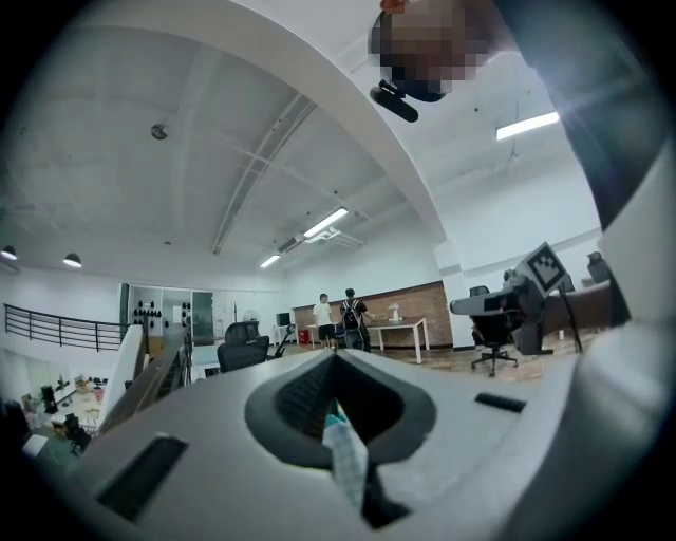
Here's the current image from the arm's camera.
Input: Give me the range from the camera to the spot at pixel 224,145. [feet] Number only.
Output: 4.8
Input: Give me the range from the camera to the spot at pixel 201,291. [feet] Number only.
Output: 13.6
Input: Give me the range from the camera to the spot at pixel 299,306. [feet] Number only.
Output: 18.1
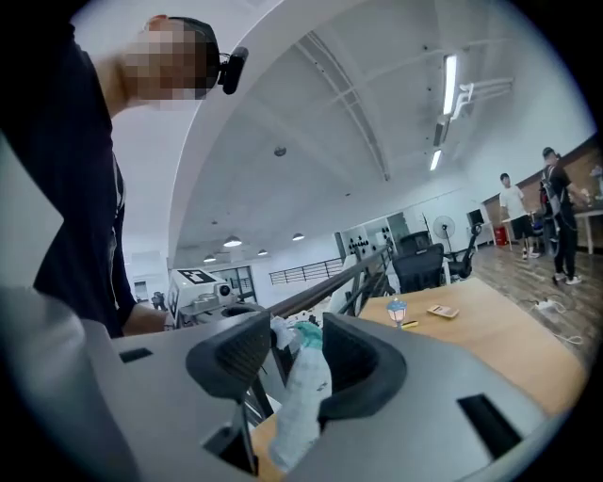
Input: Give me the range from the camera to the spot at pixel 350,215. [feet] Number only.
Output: 17.6
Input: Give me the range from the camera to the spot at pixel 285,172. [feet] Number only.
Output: 10.8
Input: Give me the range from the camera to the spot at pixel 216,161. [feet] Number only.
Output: 7.7
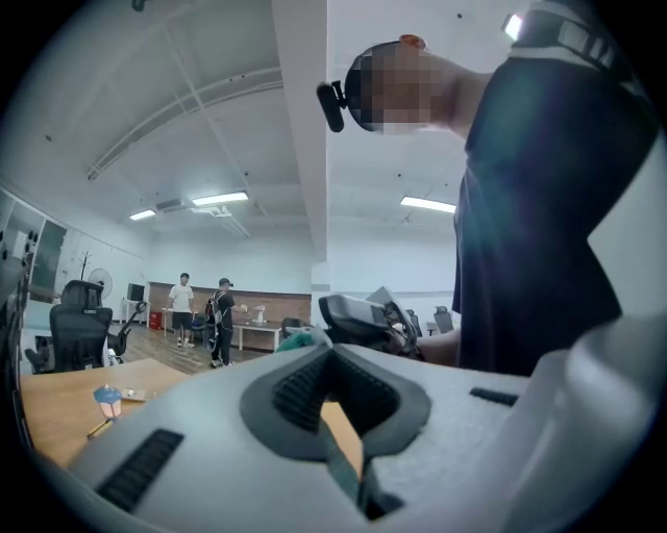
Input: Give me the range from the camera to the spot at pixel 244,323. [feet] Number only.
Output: 9.3
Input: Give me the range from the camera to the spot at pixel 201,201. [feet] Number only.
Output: 7.1
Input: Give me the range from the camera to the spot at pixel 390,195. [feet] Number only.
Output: 9.8
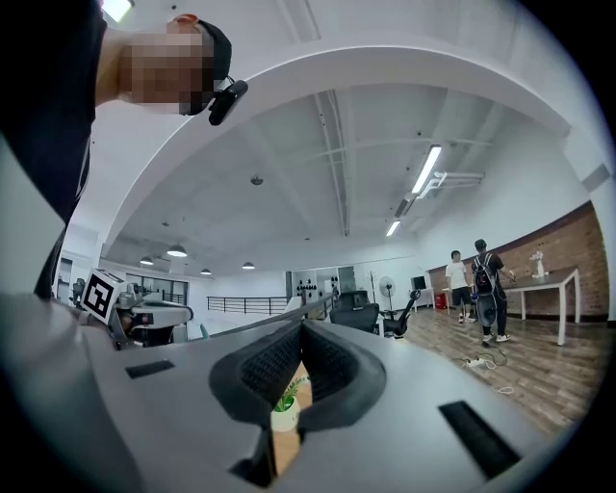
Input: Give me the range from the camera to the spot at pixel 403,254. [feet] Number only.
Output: 15.4
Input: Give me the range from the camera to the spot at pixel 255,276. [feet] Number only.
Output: 19.0
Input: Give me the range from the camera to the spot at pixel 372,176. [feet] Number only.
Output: 8.9
